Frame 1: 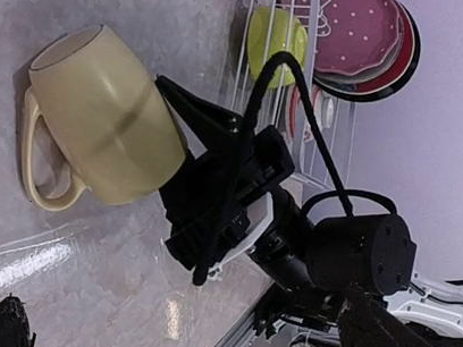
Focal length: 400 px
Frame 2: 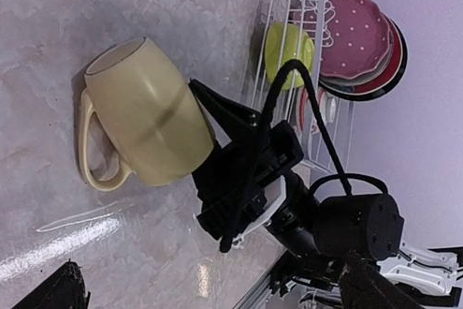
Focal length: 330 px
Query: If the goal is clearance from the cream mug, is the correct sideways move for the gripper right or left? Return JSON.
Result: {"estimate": "right"}
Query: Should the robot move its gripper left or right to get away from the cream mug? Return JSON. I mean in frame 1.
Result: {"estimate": "right"}
